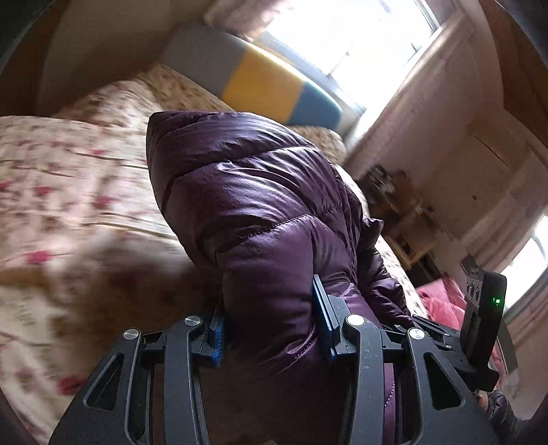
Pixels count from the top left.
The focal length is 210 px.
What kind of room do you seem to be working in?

It looks like a bedroom with a bed and a bright window.

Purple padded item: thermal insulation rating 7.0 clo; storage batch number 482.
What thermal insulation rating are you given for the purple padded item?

The thermal insulation rating given for it is 7.0 clo.

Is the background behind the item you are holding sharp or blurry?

Blurry and out of focus.

Find the distance between the bulky purple quilted puffer jacket at 247,205 and the spot at 362,107.

about 184.0 centimetres

Which is more close to camera, the spot at 362,107 or the bulky purple quilted puffer jacket at 247,205?

the bulky purple quilted puffer jacket at 247,205

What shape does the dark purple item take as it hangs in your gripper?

It is bunched into a puffy, rounded and irregular mass that droops downward.

Give the depth of the spot at 322,135 relative to the camera.

about 117.7 centimetres

